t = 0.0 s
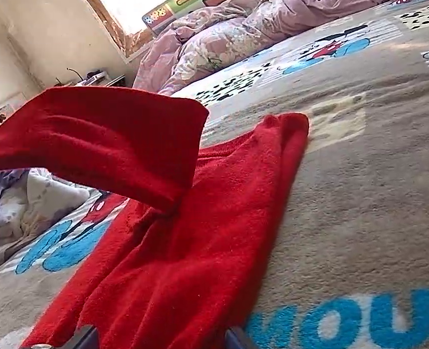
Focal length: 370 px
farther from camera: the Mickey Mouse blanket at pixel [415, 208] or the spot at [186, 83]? the spot at [186, 83]
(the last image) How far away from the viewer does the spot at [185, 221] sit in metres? around 0.266 metres
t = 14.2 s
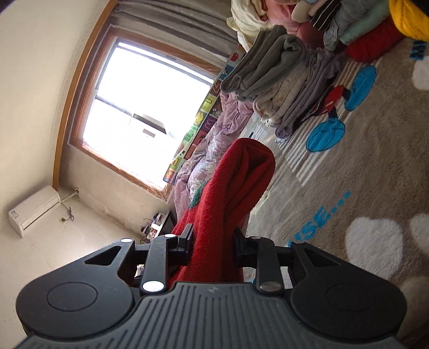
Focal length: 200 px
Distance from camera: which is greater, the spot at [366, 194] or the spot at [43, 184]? the spot at [43, 184]
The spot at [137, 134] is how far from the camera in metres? around 2.109 metres
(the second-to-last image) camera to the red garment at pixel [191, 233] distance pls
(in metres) around 0.253 metres
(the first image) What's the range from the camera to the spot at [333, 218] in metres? around 0.217 metres
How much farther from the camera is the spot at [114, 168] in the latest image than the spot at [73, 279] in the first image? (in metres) 1.931 metres
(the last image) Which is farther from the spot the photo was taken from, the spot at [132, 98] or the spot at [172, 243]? the spot at [132, 98]
